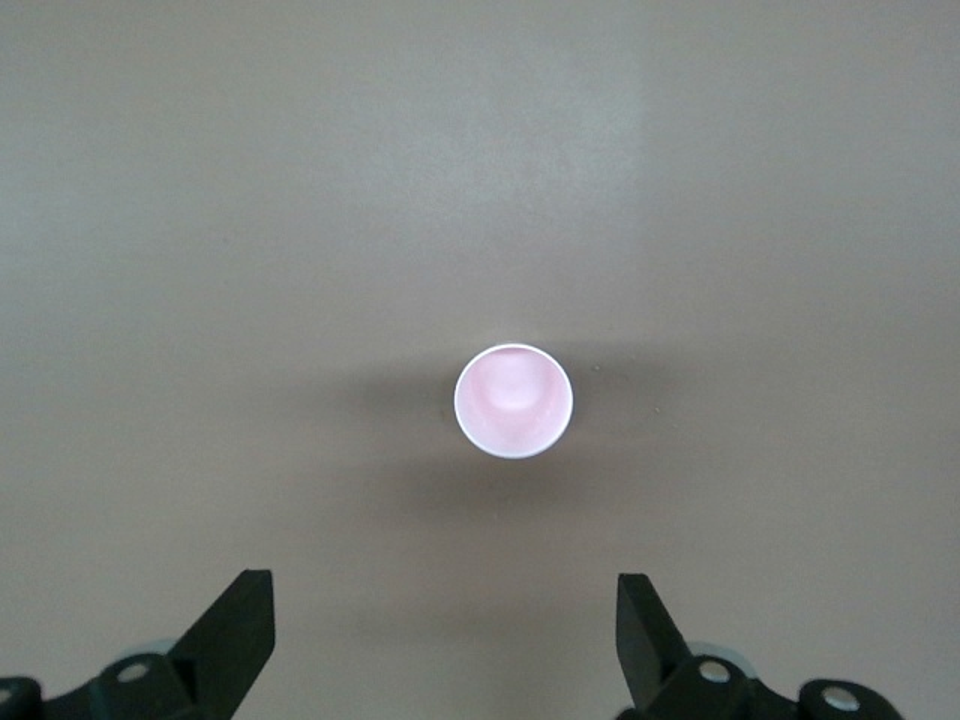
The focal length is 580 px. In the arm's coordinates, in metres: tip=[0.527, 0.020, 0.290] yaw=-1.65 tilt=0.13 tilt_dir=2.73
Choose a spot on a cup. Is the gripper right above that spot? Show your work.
Cup: at (515, 399)
Spot straight below the gripper: (487, 368)
Gap right in the picture: about 0.021 m
Gap up in the picture: about -0.024 m
Picture right, in the arm's axes = (cos(yaw), sin(yaw)) = (cos(-1.65), sin(-1.65)) = (-0.079, -0.997)
Picture up, in the arm's axes = (-sin(yaw), cos(yaw)) = (0.997, -0.079)
Move = gap right * picture right + gap up * picture up = 0.021 * (-0.079, -0.997) + (-0.024) * (0.997, -0.079) = (-0.026, -0.019) m
Goal = tip + move = (0.527, 0.020) + (-0.026, -0.019) = (0.501, 0.001) m
Length of the move = sqrt((-0.026)^2 + (-0.019)^2) = 0.032 m
Lined up (within 0.02 m)? 0.032 >= 0.02, so no
